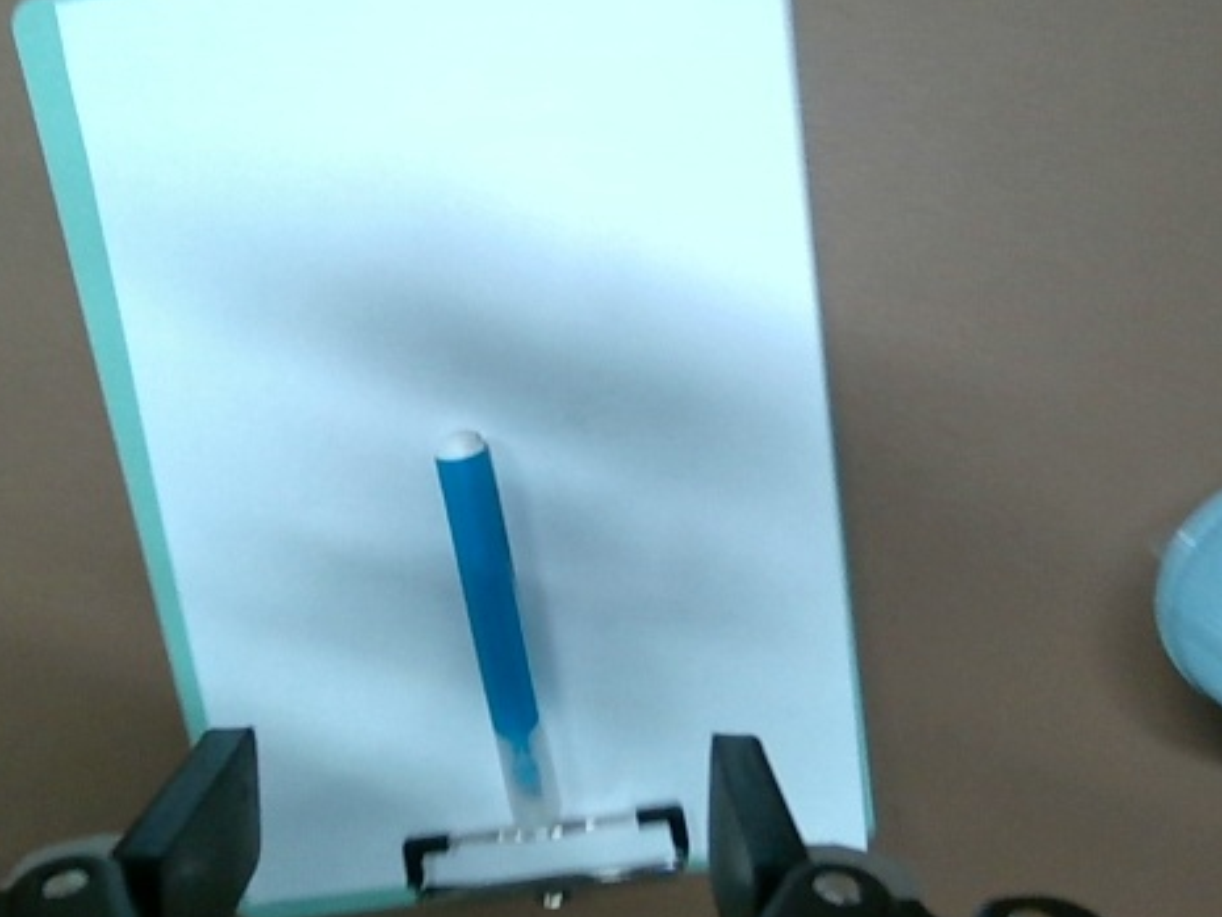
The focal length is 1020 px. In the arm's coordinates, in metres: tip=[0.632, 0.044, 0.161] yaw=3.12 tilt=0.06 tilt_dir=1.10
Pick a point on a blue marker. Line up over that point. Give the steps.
Blue marker: at (461, 458)
Going straight down, the gripper lands at: (532, 512)
Offset right in the picture ≈ -0.020 m
Offset up in the picture ≈ 0.021 m
Picture right, in the arm's axes = (cos(yaw), sin(yaw)) = (cos(3.12), sin(3.12)) = (-1.000, 0.022)
Picture up, in the arm's axes = (-sin(yaw), cos(yaw)) = (-0.022, -1.000)
Move = offset right * picture right + offset up * picture up = -0.020 * (-1.000, 0.022) + 0.021 * (-0.022, -1.000) = (0.020, -0.021) m
New position = tip + move = (0.632, 0.044) + (0.020, -0.021) = (0.652, 0.023) m
Distance to move = sqrt(0.020^2 + (-0.021)^2) = 0.029 m
Lined up already (within 0.02 m)? 0.029 >= 0.02, so no
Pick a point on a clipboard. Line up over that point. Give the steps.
Clipboard: at (403, 187)
Going straight down, the gripper lands at: (532, 512)
Offset right in the picture ≈ -0.036 m
Offset up in the picture ≈ 0.101 m
Picture right, in the arm's axes = (cos(yaw), sin(yaw)) = (cos(3.12), sin(3.12)) = (-1.000, 0.022)
Picture up, in the arm's axes = (-sin(yaw), cos(yaw)) = (-0.022, -1.000)
Move = offset right * picture right + offset up * picture up = -0.036 * (-1.000, 0.022) + 0.101 * (-0.022, -1.000) = (0.034, -0.102) m
New position = tip + move = (0.632, 0.044) + (0.034, -0.102) = (0.666, -0.058) m
Distance to move = sqrt(0.034^2 + (-0.102)^2) = 0.108 m
Lined up already (within 0.02 m)? 0.108 >= 0.02, so no
